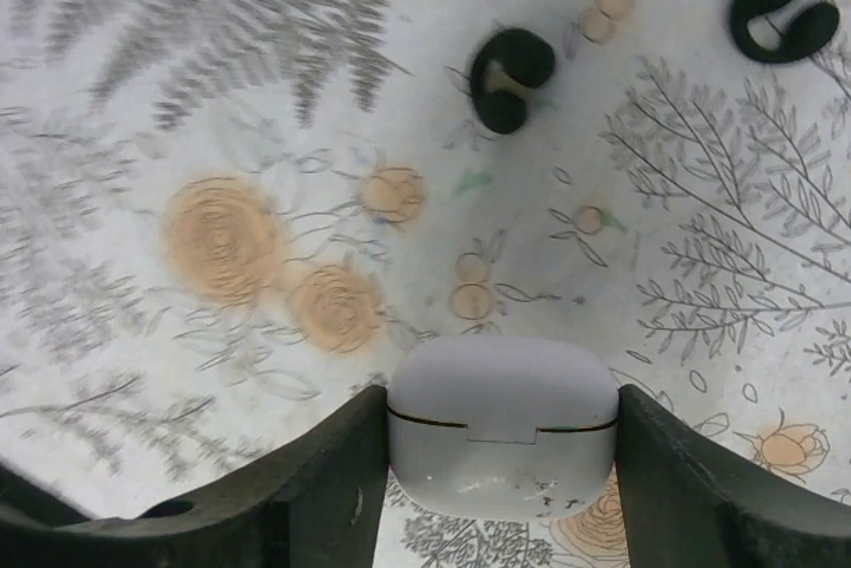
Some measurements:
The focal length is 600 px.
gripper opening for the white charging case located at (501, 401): 5.0 centimetres
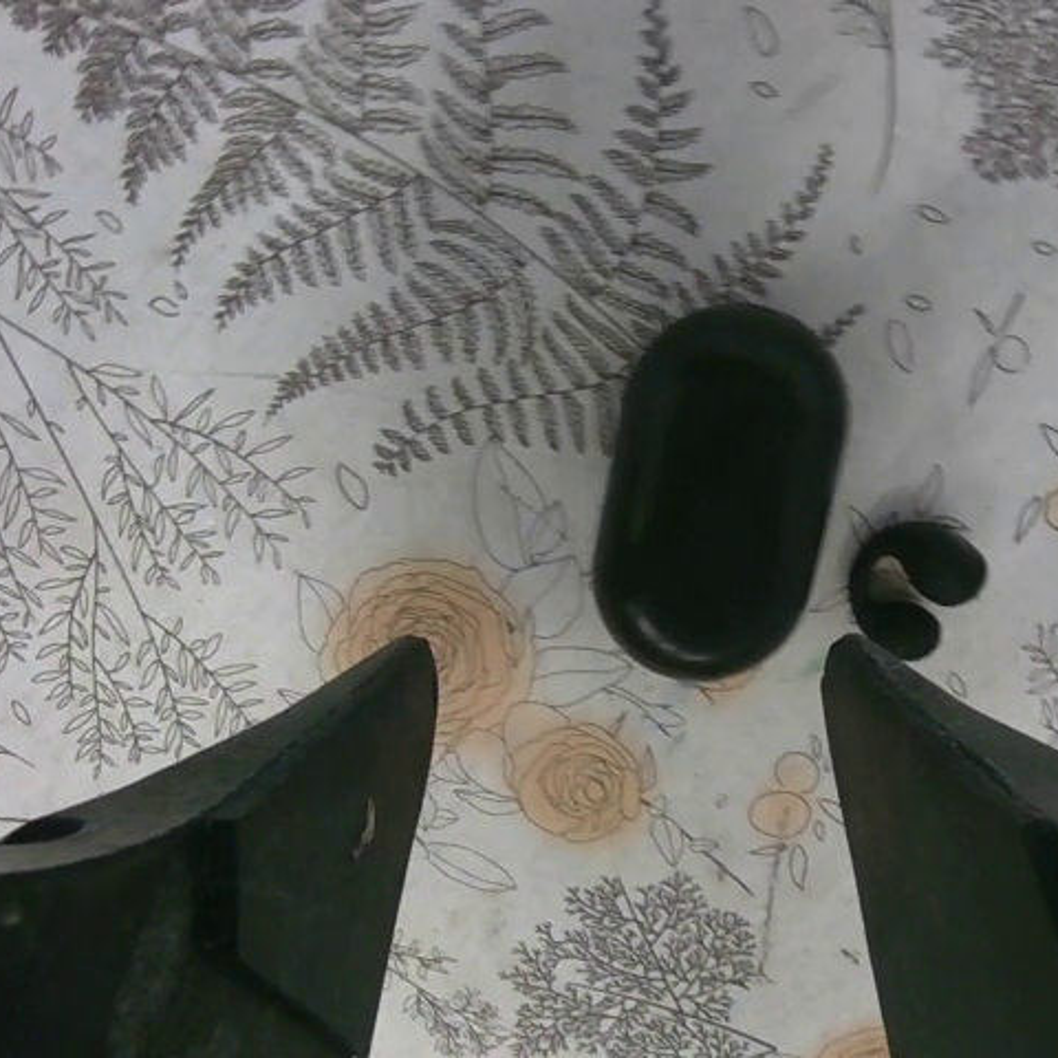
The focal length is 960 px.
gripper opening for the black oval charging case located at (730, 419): 3.9 centimetres
